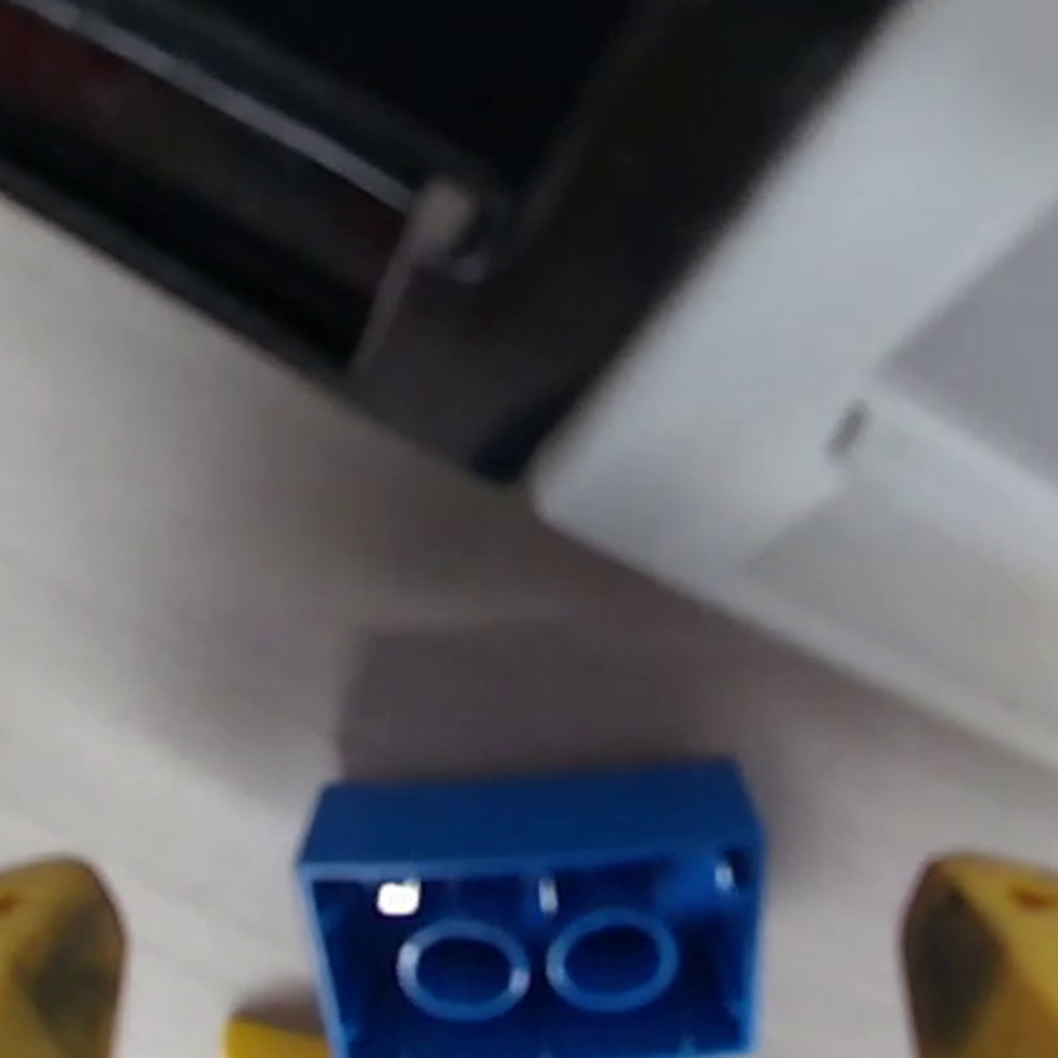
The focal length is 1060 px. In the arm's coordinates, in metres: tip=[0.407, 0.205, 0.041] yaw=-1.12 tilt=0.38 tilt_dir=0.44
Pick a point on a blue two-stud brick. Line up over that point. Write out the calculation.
Blue two-stud brick: at (522, 928)
Where the gripper would land: (545, 880)
Gap right in the picture ≈ -0.003 m
Gap up in the picture ≈ -0.005 m
Picture right, in the arm's axes = (cos(yaw), sin(yaw)) = (cos(-1.12), sin(-1.12)) = (0.436, -0.900)
Picture up, in the arm's axes = (-sin(yaw), cos(yaw)) = (0.900, 0.436)
Move = gap right × picture right + gap up × picture up = -0.003 × (0.436, -0.900) + (-0.005) × (0.900, 0.436) = (-0.006, 0.001) m
New position = tip + move = (0.407, 0.205) + (-0.006, 0.001) = (0.401, 0.206) m
Distance to move = √((-0.006)² + 0.001²) = 0.006 m
Lined up to begin with (within 0.02 m)? 0.006 < 0.02, so yes
